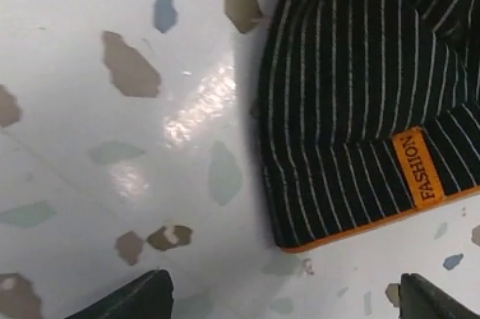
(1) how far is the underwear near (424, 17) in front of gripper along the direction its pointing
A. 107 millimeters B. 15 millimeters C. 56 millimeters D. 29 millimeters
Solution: C
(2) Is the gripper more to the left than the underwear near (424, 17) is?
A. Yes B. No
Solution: A
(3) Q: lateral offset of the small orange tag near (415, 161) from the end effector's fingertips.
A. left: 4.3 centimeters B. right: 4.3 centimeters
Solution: B
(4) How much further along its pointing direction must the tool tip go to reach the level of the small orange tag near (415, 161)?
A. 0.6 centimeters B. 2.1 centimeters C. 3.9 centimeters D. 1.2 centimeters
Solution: C
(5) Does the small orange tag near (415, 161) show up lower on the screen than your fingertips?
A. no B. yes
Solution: A
